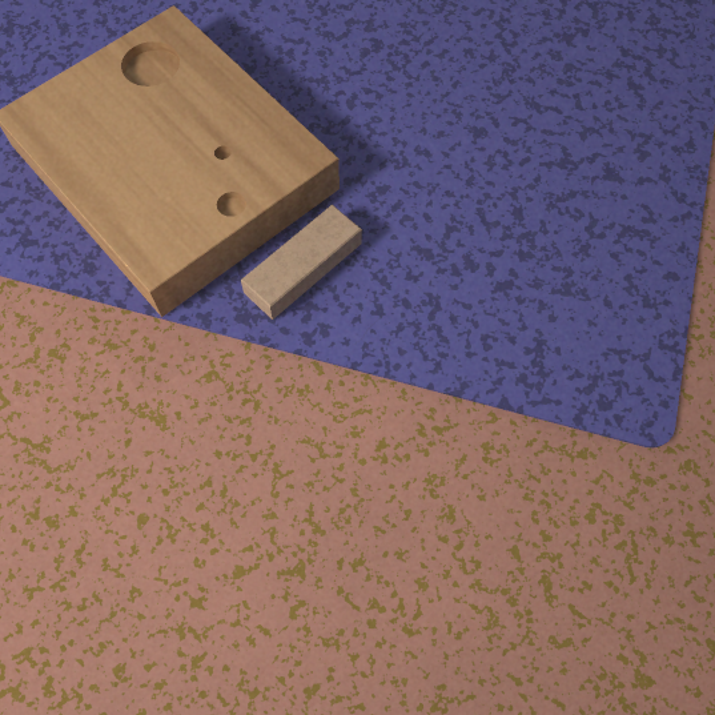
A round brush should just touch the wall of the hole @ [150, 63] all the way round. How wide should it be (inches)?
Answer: about 1.4 inches
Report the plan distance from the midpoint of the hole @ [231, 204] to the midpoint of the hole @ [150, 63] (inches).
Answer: about 4.5 inches
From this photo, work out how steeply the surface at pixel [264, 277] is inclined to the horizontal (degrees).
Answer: about 0°
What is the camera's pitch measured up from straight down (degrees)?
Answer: about 24°
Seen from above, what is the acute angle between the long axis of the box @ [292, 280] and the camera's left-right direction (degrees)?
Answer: about 45°
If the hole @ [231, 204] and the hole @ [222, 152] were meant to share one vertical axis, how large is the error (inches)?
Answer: about 1.4 inches
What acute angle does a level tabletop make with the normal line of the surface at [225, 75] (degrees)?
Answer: about 90°
